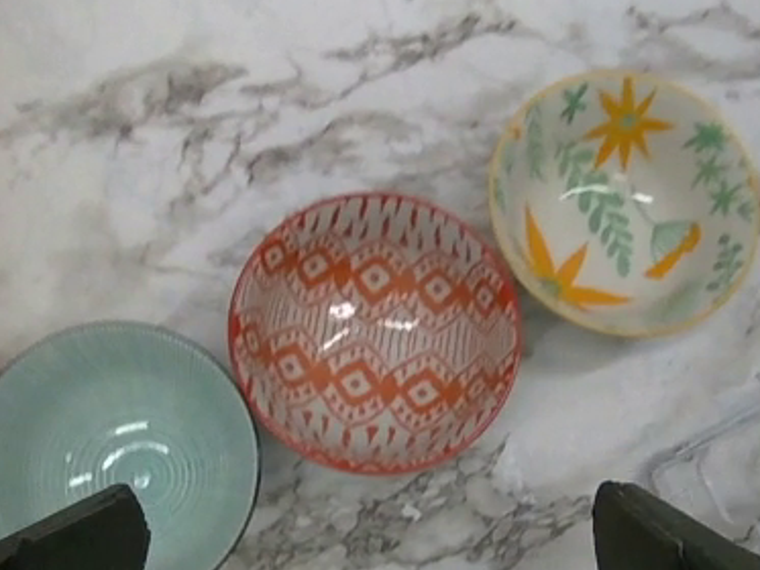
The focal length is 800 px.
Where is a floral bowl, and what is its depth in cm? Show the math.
Position in the image: (624, 182)
Endpoints: (492, 204), (758, 204)
Size in pixels = 758 − 492 = 266 px
Actual size ≈ 11.7 cm
Depth = focal length × actual size / size in pixels = 800 × 11.7 / 266 = 35.2 cm
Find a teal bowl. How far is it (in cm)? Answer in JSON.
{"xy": [111, 402], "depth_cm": 32.6}
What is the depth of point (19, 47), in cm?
39.1
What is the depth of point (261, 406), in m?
0.315
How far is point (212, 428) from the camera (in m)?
0.322
